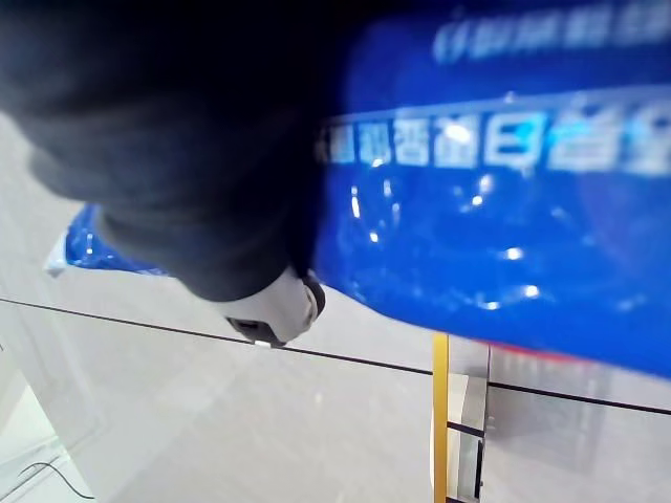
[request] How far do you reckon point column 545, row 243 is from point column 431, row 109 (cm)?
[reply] 2.7 centimeters
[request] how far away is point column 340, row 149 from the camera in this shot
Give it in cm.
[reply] 6.0 centimeters
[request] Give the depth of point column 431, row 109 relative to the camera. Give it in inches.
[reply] 2.0 inches
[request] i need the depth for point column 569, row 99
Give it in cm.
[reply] 4.2 centimeters
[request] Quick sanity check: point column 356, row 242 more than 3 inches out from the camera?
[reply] Nope
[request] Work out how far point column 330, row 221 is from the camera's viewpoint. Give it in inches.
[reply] 2.6 inches
